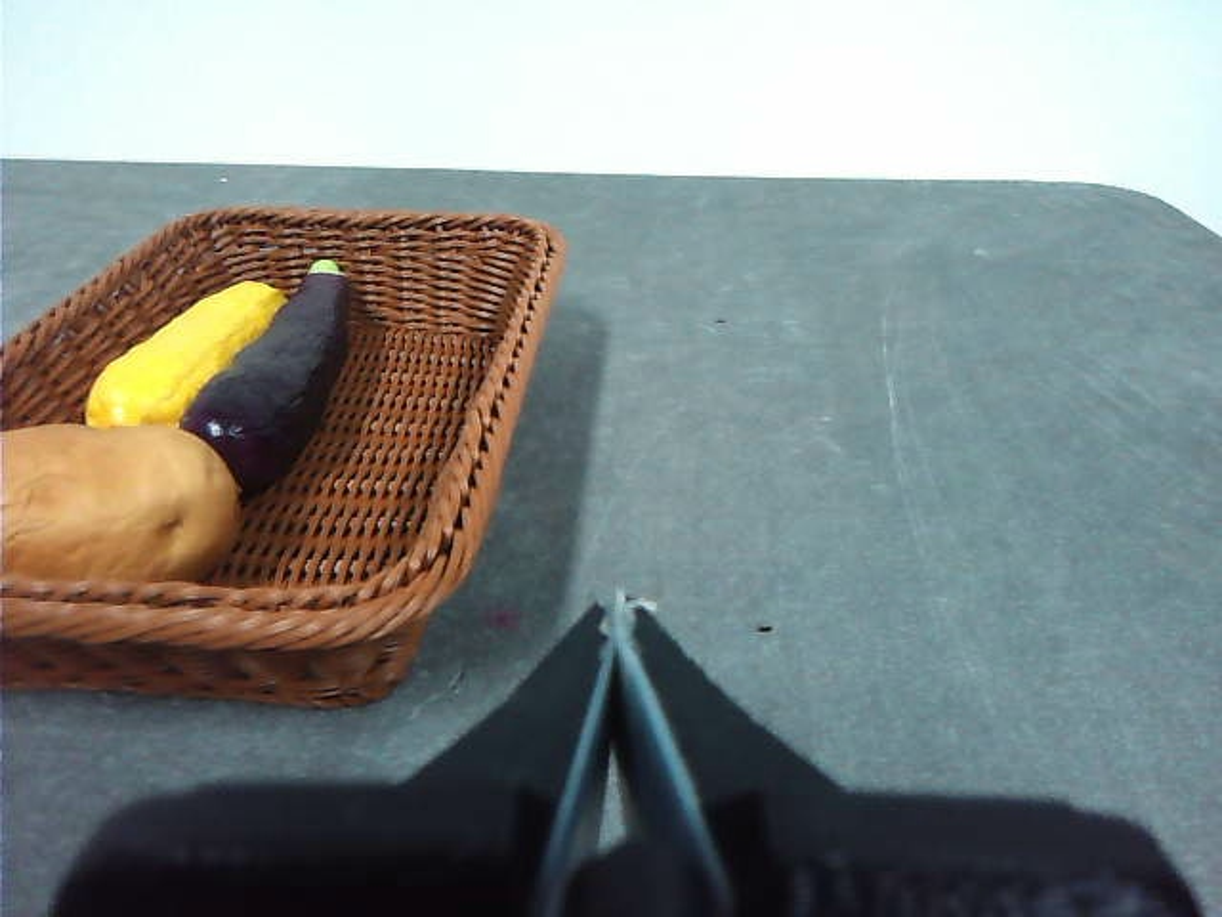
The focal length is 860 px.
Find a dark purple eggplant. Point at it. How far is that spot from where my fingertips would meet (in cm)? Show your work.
Where the fingertips would meet: at (625, 621), depth ~ 13.4 cm
Dark purple eggplant: at (260, 409), depth ~ 30.9 cm
Forward = object depth - fingertip depth = 30.9 - 13.4 = 17.5 cm
Right of the fingertips ~ -13.1 cm
Down from the fingertips ~ -4.2 cm
Total distance = sqrt(forward**2 + right**2 + down**2) = sqrt(17.5**2 + (-13.1)**2 + (-4.2)**2) = 22.3 cm
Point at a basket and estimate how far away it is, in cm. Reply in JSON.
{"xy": [312, 616], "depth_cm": 20.8}
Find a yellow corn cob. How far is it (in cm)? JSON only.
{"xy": [146, 386], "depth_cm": 31.4}
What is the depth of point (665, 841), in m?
0.087
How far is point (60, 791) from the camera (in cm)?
23.7
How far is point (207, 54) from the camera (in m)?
0.676
